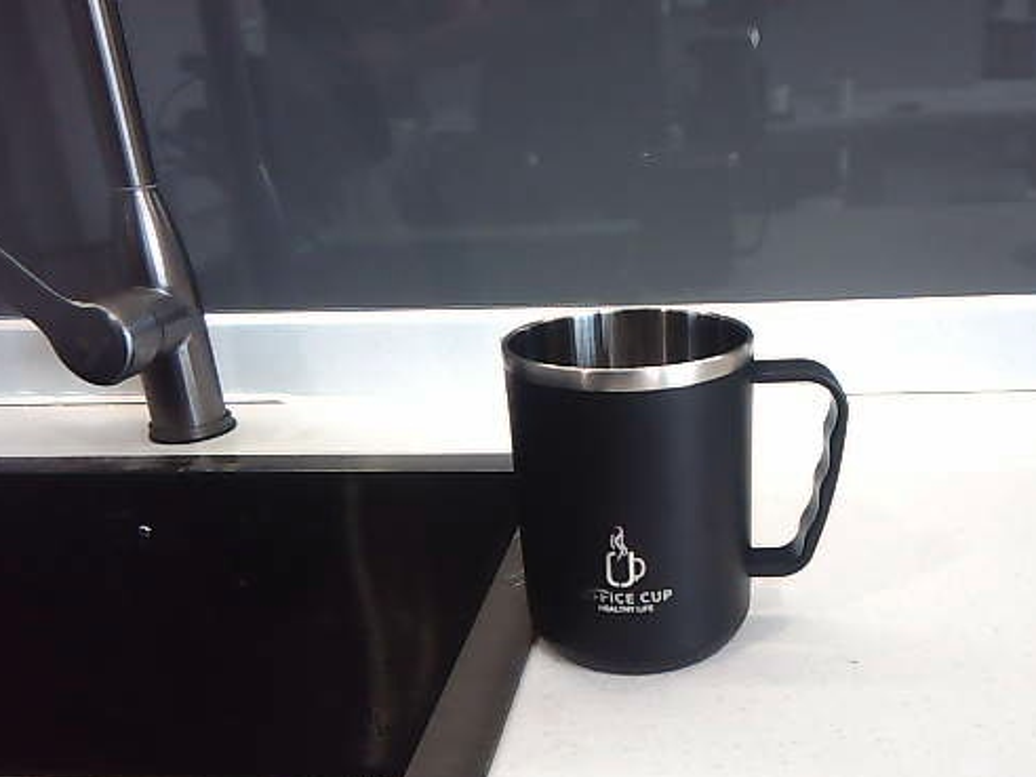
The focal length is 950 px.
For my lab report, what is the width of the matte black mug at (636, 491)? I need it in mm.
I'd put it at 111 mm.
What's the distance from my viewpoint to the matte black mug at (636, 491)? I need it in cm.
That's 29.8 cm.
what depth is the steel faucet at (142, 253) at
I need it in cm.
53.3 cm or so.
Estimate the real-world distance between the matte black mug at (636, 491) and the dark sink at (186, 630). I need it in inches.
My estimate is 14.3 in.
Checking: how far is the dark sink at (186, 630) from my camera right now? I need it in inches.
It's about 21.4 in away.
